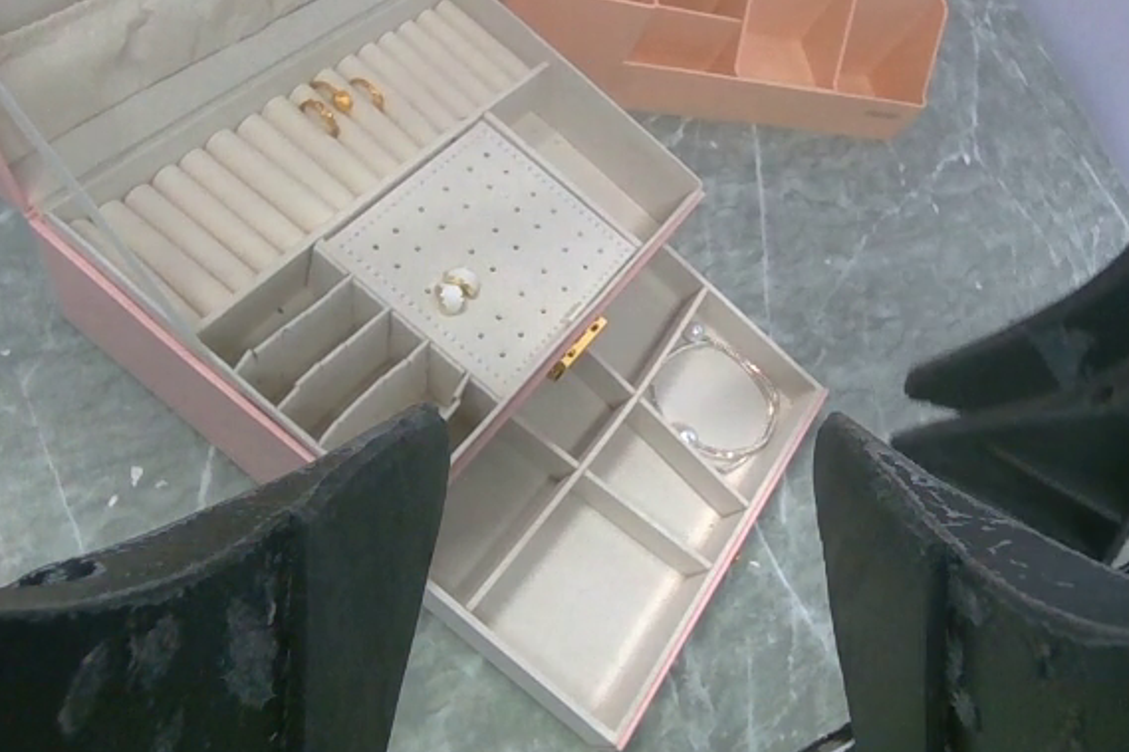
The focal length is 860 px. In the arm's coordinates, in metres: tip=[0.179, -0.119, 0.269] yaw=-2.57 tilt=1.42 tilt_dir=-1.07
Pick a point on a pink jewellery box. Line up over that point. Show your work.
Pink jewellery box: at (354, 209)
Where the gripper would land: (377, 642)
Error right in the picture: about -0.049 m
Error up in the picture: about 0.153 m
Picture right, in the arm's axes = (cos(yaw), sin(yaw)) = (cos(-2.57), sin(-2.57)) = (-0.841, -0.541)
Picture up, in the arm's axes = (-sin(yaw), cos(yaw)) = (0.541, -0.841)
Move = error right * picture right + error up * picture up = -0.049 * (-0.841, -0.541) + 0.153 * (0.541, -0.841) = (0.124, -0.102) m
Target = tip + move = (0.179, -0.119) + (0.124, -0.102) = (0.303, -0.221) m
Length of the move = sqrt(0.124^2 + (-0.102)^2) = 0.161 m
Already lined up (within 0.02 m)? 0.161 >= 0.02, so no
